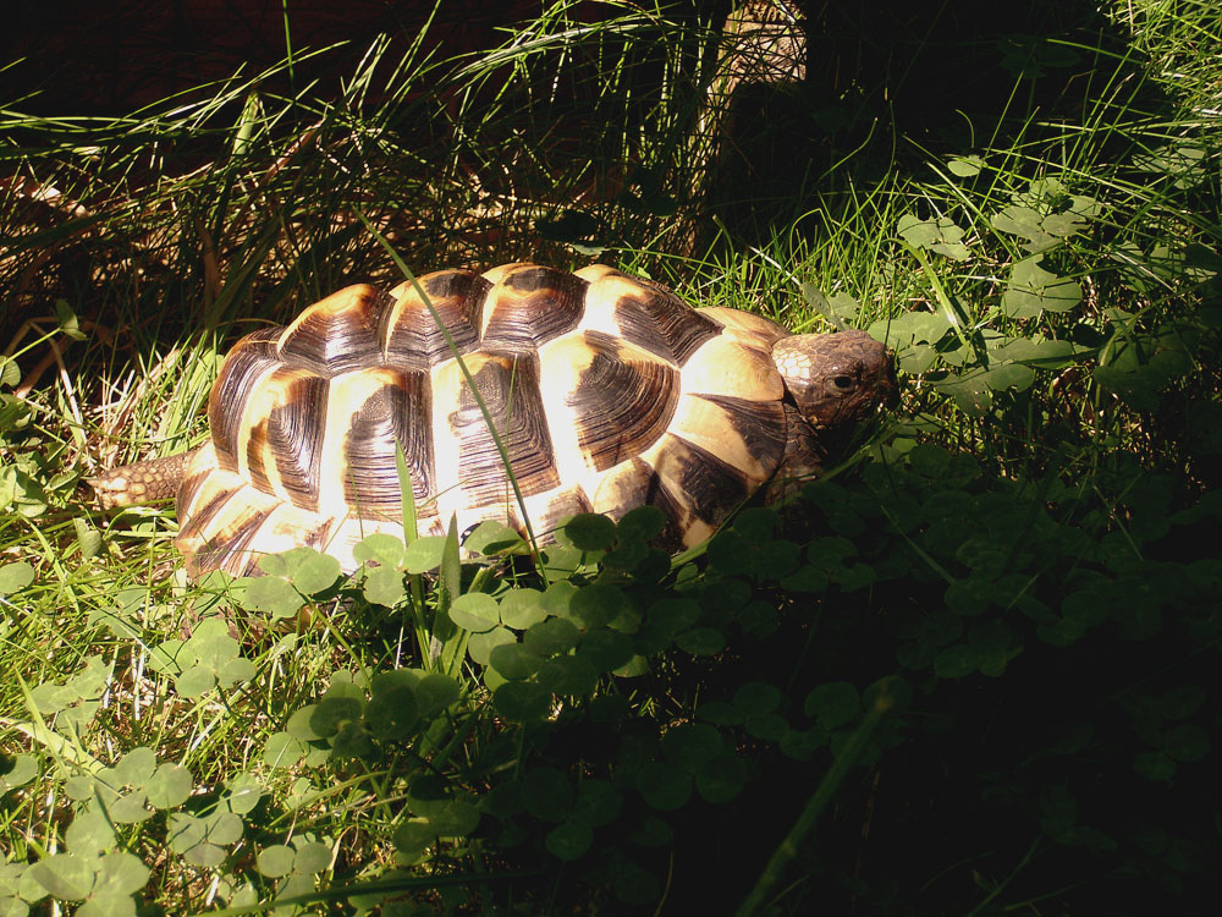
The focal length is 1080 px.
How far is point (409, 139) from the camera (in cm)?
41.9
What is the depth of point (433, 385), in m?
0.316
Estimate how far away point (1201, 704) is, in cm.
23.0
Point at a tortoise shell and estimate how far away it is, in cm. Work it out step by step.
Pixel: (535, 382)
Edge pixels: (193, 460), (780, 377)
Size in the image = sqrt((780 - 193)**2 + (460 - 377)**2) = 593 px
Real size ~ 17.5 cm
Distance from the camera = focal length * real size / size in the image = 1080 * 17.5 / 593 = 31.9 cm
